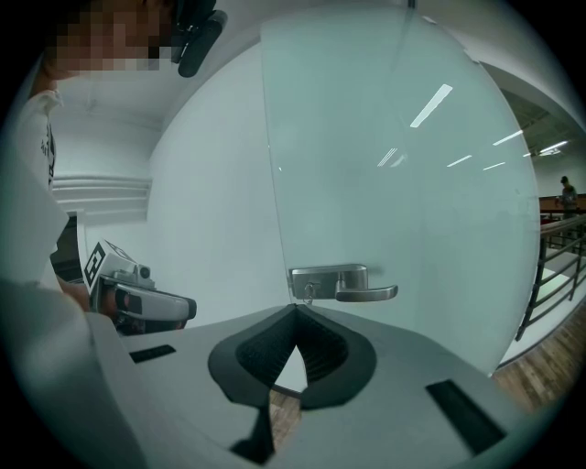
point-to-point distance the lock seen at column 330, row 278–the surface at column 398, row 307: 0.179 m.
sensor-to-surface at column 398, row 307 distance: 0.248 m.
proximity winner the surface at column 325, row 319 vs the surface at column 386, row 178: The surface at column 325, row 319.
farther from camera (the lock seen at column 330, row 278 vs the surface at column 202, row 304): The surface at column 202, row 304.
